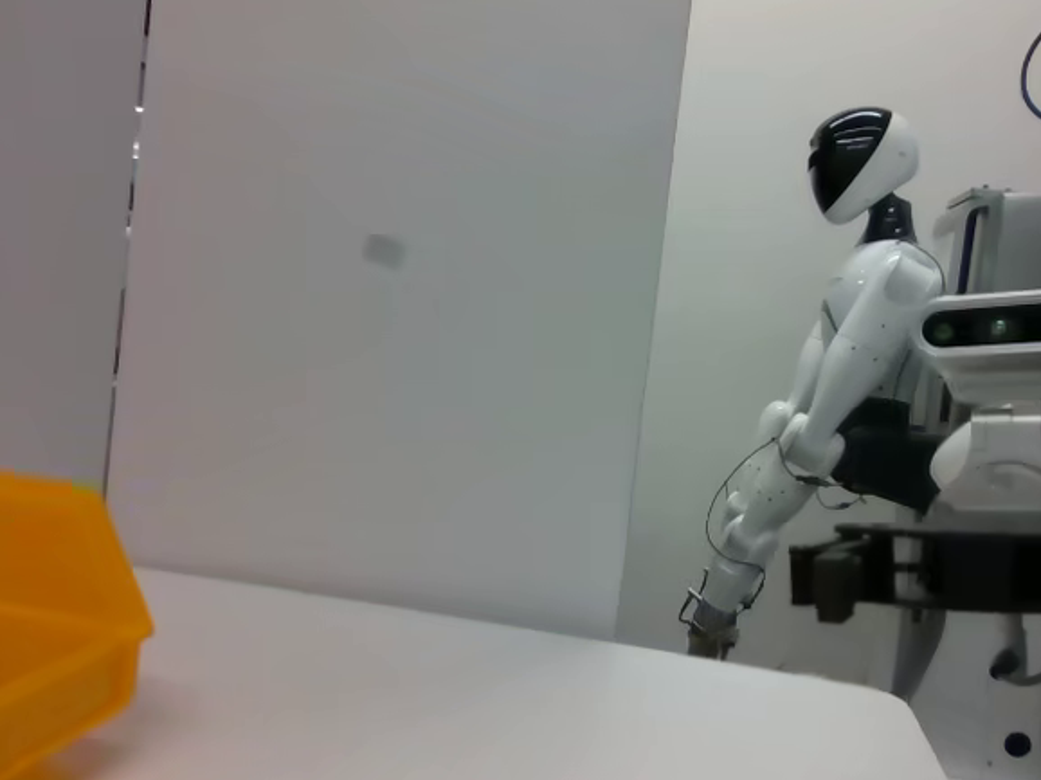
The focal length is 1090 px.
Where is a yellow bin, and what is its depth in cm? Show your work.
Location: (54, 622)
Edge pixels: (54, 483), (54, 750)
Apparent size = 750 - 483 = 267 px
Physical size ≈ 12.0 cm
Distance = focal length × physical size / apparent size = 1090 × 12.0 / 267 = 49.0 cm
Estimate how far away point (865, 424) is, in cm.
189.9
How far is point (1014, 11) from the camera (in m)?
2.29
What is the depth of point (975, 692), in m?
1.94
